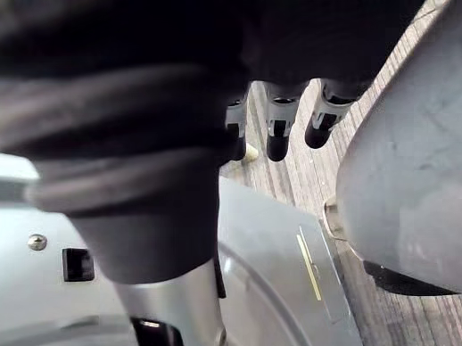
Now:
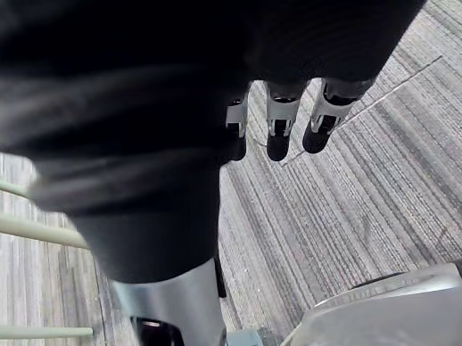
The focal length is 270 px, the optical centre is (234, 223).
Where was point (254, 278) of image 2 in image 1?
[320, 173]
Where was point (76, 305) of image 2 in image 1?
hidden
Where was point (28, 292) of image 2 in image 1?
hidden
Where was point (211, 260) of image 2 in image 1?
on the gripper
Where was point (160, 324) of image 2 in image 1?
on the gripper
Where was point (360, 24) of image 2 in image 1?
on the gripper
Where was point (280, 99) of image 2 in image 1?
on the gripper
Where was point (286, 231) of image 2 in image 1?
hidden
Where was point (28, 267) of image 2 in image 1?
hidden
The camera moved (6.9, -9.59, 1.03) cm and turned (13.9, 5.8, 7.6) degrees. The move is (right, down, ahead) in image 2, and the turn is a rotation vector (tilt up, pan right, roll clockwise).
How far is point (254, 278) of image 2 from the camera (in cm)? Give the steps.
Match in image 1: (320, 173)
Lens distortion: small
Corrected for the turn = (320, 173) rotated by (-13.9, -5.8, -7.6) degrees = (287, 231)
Disparity in y = 231 − 278 = -47 px
Pixels from centre = 231 − 223 = 8 px
Depth = (focal length × move down − pixels from centre × move ahead) / disparity = (270 × (-9.59) − 8 × 1.03) / (-47) = (-2589.3 − 8.24) / (-47) = -2597.54 / (-47) = 55.3 cm
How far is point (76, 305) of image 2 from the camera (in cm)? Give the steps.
Match in image 1: hidden, so can't triangulate
Depth ≈ 88.7 cm
